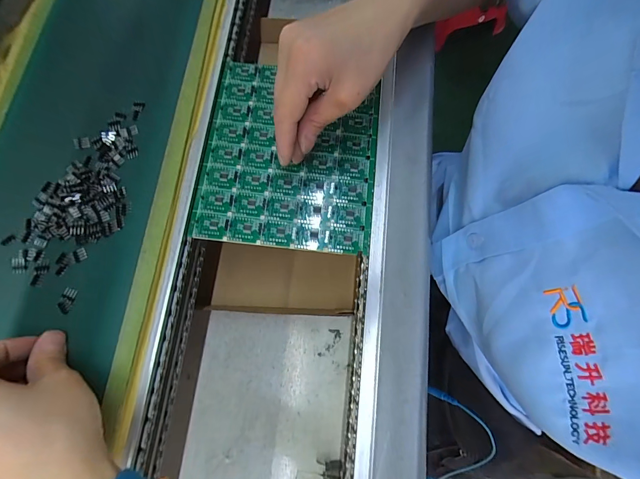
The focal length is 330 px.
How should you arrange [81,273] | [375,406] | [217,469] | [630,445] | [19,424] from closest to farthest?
[630,445]
[19,424]
[375,406]
[81,273]
[217,469]

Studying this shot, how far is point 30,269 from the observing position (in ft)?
0.846

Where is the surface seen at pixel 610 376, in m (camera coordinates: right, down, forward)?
(0.147, 0.070, 0.168)

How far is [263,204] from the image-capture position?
27.9cm

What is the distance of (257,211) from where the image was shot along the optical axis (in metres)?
0.278

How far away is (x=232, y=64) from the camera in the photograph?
0.315 m

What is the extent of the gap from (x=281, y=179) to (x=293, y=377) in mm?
202

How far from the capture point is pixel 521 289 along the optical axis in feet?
0.698

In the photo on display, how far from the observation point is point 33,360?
0.223 metres

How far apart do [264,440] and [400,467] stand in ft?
0.522

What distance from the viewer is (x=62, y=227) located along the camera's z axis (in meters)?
0.263

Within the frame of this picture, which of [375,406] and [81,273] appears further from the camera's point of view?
[81,273]

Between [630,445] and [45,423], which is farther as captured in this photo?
[45,423]

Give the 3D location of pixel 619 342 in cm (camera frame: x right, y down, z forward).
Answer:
(15.2, 5.2, 16.8)

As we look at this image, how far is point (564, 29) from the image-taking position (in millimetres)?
207

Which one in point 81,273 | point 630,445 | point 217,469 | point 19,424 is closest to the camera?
point 630,445

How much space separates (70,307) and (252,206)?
0.514 ft

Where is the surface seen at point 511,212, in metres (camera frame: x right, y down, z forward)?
(0.127, -0.018, 0.221)

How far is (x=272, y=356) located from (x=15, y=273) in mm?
229

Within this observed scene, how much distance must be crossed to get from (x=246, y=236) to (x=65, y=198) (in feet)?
0.481

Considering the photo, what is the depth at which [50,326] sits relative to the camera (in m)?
0.244

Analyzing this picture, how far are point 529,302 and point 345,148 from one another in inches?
7.25

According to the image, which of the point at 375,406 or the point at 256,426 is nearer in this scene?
the point at 375,406
